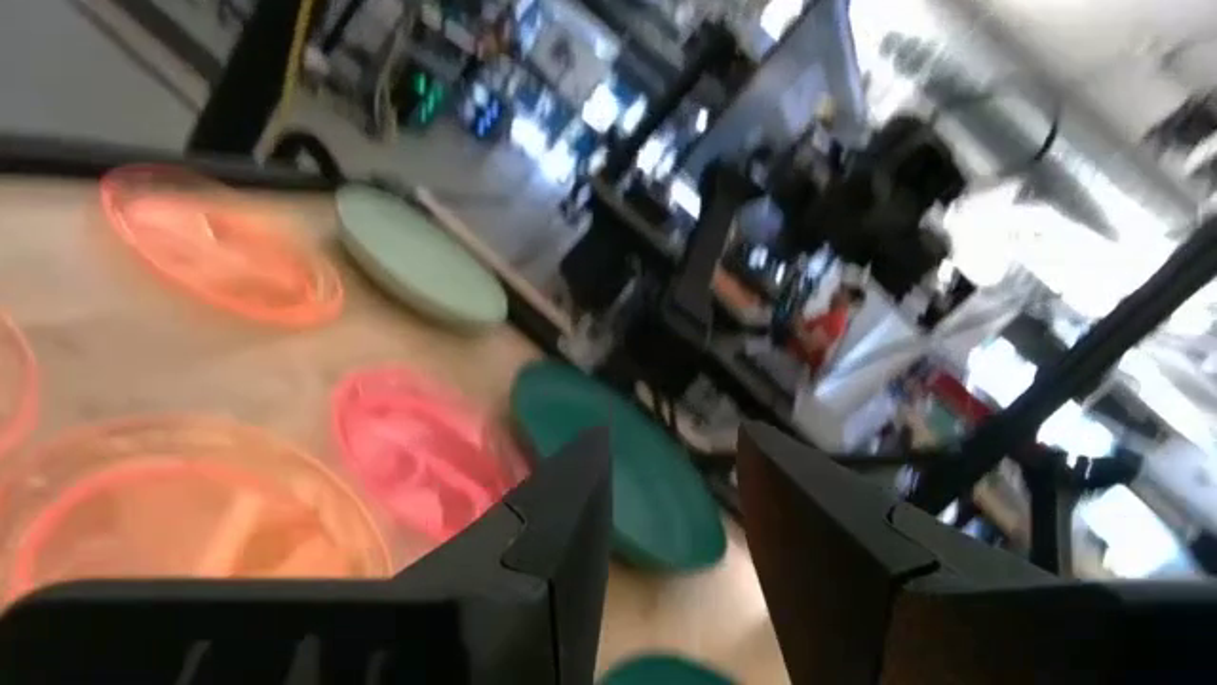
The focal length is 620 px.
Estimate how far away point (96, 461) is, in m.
0.263
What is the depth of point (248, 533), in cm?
28.6
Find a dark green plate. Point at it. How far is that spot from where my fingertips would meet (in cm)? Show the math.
Where the fingertips would meet: at (671, 456), depth ≈ 11.0 cm
Dark green plate: at (670, 539), depth ≈ 54.0 cm
Ahead = object depth - fingertip depth = 54.0 - 11.0 = 43.0 cm
Right of the fingertips ≈ 3.9 cm
Down from the fingertips ≈ 14.8 cm
Total distance = sqrt(ahead^2 + right^2 + down^2) = sqrt(43.0^2 + 3.9^2 + 14.8^2) = 45.6 cm
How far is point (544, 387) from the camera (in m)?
0.579
